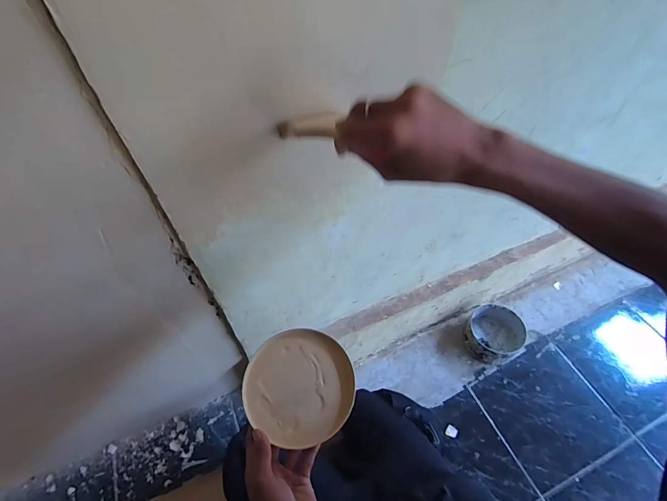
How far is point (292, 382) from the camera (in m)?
0.472
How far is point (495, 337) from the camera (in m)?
0.974
